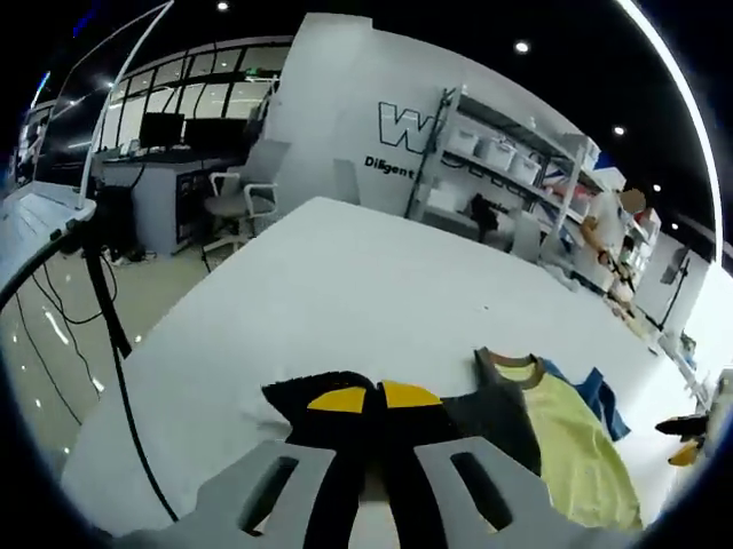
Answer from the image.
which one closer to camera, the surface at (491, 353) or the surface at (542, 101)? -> the surface at (491, 353)
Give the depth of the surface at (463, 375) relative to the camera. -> 0.9 ft
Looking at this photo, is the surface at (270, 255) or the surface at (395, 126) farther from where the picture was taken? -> the surface at (395, 126)
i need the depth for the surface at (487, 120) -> 6.6 ft
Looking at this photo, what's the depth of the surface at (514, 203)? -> 8.3 ft
